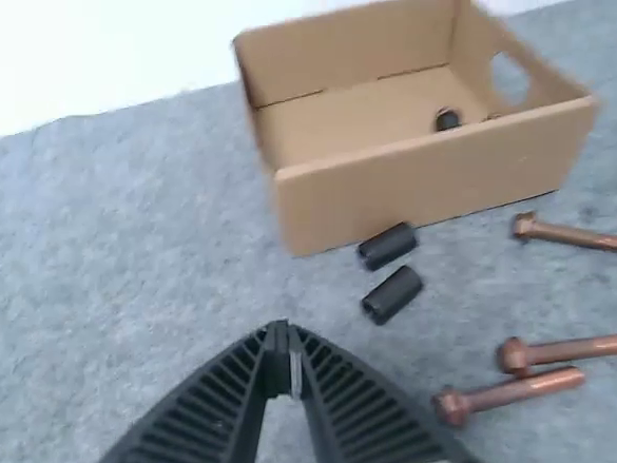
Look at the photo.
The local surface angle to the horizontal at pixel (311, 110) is 1 degree.
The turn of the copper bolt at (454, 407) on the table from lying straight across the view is 18 degrees.
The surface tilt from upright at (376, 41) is 3 degrees.
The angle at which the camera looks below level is 46 degrees.
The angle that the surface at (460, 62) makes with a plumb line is 5 degrees.
